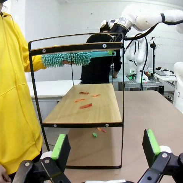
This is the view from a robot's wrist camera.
<question>So how far is the shelf at pixel [87, 109] from the spot at [67, 153], in cm?</question>
<answer>around 26.2 cm</answer>
<question>between the spot at [174, 117] and the shelf at pixel [87, 109] which is further from camera</question>
<answer>the spot at [174, 117]</answer>
<question>How far does the spot at [25, 111] sit from the spot at [162, 83], in cm?</question>
<answer>around 194.6 cm</answer>
<question>Give me the depth of the spot at [26, 5]. I need it in cm.</question>
<answer>around 157.1 cm</answer>
